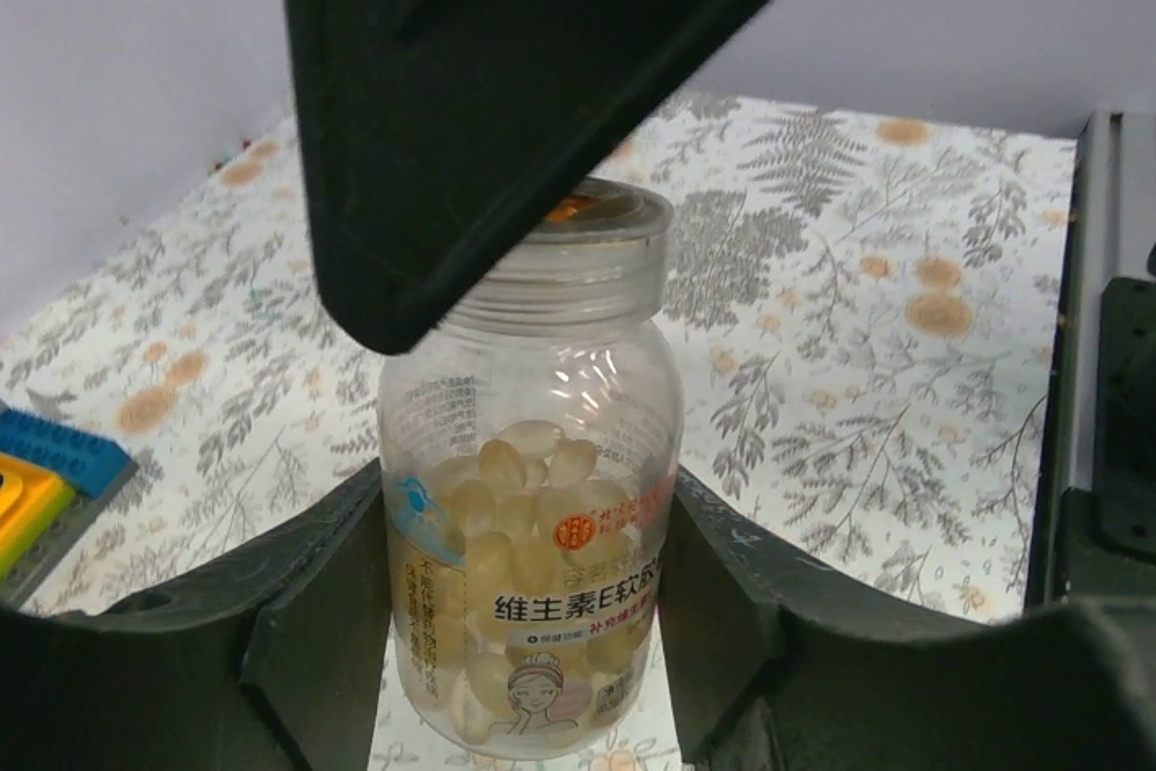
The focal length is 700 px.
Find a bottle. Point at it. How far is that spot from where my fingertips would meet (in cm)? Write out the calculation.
Where the fingertips would meet: pixel (525, 475), depth ~ 14.9 cm
Bottle: pixel (529, 402), depth ~ 9.4 cm
Forward = object depth - fingertip depth = 9.4 - 14.9 = -5.5 cm
Right of the fingertips ~ 0.1 cm
Down from the fingertips ~ -1.7 cm
Straight-line distance = sqrt(forward**2 + right**2 + down**2) = sqrt((-5.5)**2 + 0.1**2 + (-1.7)**2) = 5.8 cm
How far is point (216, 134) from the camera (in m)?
0.704
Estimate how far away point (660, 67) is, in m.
0.061
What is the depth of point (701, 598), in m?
0.102
